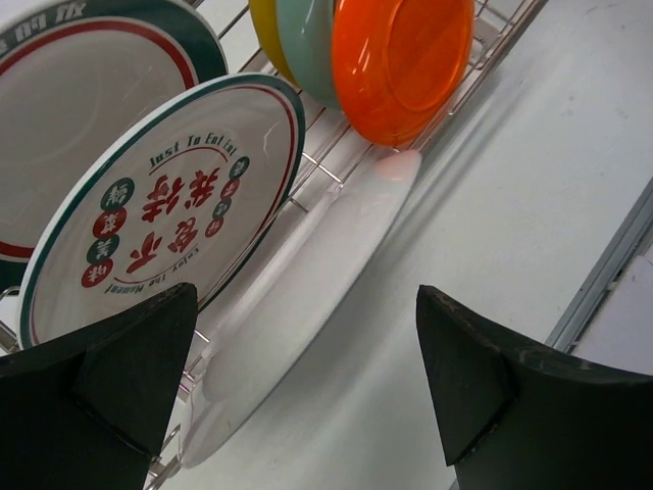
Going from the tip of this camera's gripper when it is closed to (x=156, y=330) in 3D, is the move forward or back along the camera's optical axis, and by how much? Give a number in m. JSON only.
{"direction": "back", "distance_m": 0.036}

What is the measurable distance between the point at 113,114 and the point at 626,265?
0.437 meters

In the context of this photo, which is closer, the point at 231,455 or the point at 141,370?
the point at 141,370

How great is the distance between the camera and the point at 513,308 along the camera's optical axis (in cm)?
36.0

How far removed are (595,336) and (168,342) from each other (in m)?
0.375

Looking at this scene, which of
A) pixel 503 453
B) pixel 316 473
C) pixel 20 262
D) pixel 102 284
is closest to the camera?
pixel 503 453

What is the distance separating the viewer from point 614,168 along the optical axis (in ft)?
1.256

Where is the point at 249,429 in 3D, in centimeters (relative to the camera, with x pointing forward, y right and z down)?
(33.9, -5.9, 15.3)

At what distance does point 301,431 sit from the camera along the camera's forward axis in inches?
13.39

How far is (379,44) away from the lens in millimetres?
256

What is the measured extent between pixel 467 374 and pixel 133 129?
0.441 feet

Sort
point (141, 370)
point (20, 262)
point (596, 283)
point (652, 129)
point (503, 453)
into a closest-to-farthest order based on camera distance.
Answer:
point (503, 453), point (141, 370), point (20, 262), point (596, 283), point (652, 129)

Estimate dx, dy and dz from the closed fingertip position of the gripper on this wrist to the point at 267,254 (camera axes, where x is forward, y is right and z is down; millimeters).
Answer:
(207, -40, -12)

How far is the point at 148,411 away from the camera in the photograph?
108 mm

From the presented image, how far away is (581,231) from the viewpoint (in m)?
0.373

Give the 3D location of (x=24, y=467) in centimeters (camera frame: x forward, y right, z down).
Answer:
(6.8, -5.0, 3.7)

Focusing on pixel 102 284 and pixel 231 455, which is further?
pixel 231 455

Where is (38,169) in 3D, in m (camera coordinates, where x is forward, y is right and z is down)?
(0.211, -0.150, -0.042)

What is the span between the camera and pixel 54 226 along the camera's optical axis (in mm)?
138

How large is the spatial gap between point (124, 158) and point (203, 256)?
0.135m

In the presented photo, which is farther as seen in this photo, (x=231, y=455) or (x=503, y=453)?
(x=231, y=455)

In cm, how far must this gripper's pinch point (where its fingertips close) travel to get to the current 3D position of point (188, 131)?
9.8

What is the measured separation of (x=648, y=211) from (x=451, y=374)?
393mm

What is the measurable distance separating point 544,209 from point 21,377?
0.410 m

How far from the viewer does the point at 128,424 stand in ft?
0.320

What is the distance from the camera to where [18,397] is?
0.063 m

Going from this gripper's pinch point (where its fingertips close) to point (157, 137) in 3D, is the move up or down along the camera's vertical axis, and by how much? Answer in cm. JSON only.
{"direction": "up", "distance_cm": 6.4}
